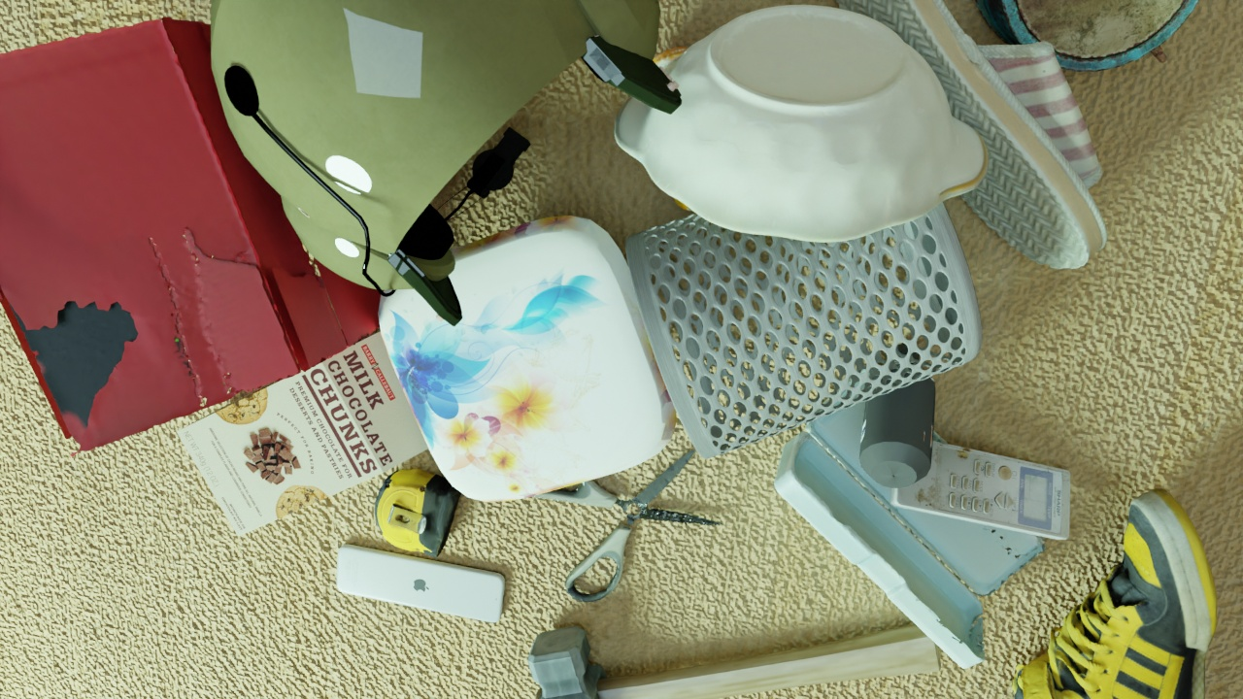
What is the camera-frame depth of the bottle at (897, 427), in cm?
61.0
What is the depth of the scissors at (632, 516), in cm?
71.2
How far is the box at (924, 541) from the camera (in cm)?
64.5
